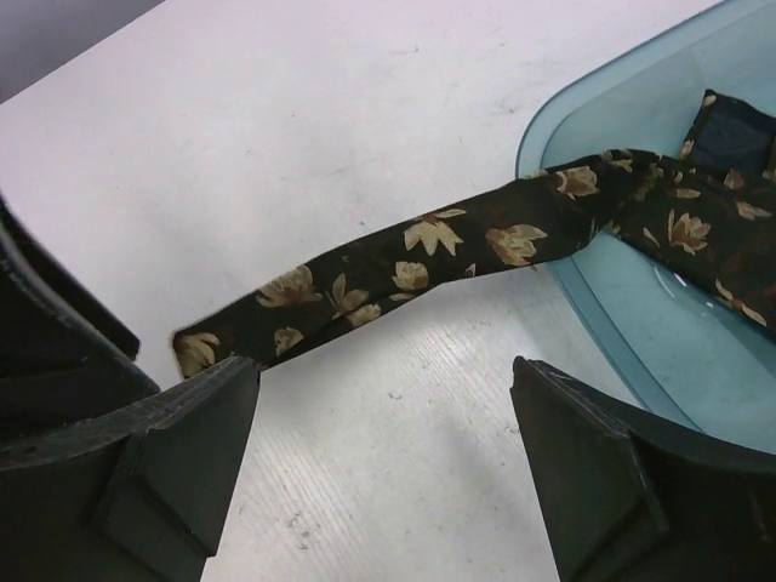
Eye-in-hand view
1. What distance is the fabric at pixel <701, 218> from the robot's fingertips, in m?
Roughly 0.260 m
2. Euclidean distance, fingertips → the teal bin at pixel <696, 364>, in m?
Roughly 0.256 m
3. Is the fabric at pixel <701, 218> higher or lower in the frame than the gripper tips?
Higher
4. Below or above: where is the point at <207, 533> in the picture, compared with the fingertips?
Below
